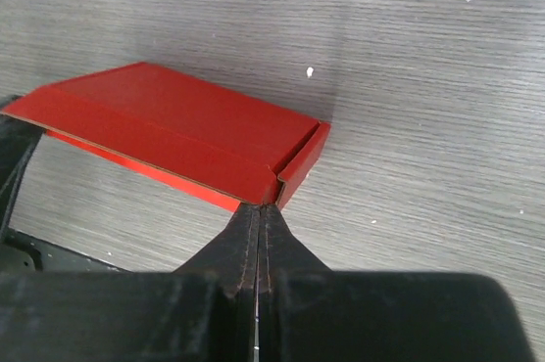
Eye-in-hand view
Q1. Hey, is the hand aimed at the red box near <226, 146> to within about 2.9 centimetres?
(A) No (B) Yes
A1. (B) Yes

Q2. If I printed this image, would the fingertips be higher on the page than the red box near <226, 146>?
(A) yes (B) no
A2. (B) no

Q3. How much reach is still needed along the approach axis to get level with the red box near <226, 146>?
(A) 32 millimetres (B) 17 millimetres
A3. (A) 32 millimetres

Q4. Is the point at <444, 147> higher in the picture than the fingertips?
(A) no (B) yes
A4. (B) yes

